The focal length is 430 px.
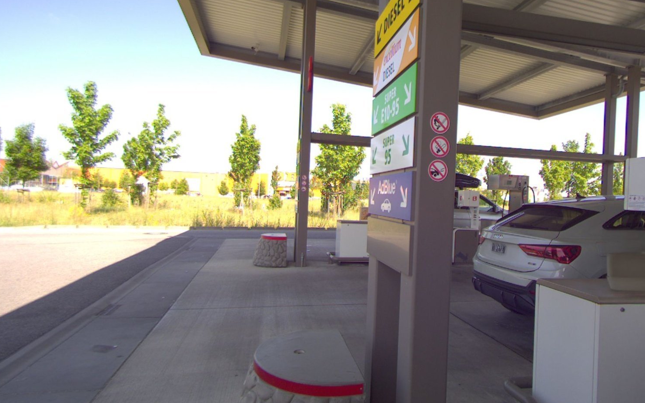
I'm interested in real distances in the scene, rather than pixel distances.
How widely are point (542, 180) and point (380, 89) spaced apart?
29299 millimetres

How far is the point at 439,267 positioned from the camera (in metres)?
8.63

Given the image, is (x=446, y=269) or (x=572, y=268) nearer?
(x=572, y=268)

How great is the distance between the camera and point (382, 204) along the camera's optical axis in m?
2.33

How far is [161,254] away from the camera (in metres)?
9.56

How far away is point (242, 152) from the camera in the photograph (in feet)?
78.4

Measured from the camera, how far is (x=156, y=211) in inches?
905

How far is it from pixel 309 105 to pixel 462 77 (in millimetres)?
7047

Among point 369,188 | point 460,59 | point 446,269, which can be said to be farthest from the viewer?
point 446,269

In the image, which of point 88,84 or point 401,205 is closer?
point 401,205

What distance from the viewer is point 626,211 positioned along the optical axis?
2798 mm

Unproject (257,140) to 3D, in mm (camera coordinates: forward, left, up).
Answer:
(23992, 3567, 3233)

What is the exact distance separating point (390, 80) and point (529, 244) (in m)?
2.78

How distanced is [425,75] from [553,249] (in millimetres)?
2853

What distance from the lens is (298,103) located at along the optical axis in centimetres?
954

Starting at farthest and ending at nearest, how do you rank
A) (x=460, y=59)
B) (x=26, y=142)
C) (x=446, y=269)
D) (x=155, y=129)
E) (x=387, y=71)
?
(x=26, y=142), (x=155, y=129), (x=446, y=269), (x=387, y=71), (x=460, y=59)

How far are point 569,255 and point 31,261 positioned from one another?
9001mm

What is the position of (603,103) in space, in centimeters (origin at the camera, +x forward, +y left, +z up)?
(1073, -740, 247)

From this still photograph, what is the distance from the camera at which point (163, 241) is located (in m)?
12.1

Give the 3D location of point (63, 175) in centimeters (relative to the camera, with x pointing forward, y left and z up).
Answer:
(7921, 4552, 446)

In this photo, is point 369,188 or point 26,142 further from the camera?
point 26,142

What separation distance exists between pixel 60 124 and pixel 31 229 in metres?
9.00

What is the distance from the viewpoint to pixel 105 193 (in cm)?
3002
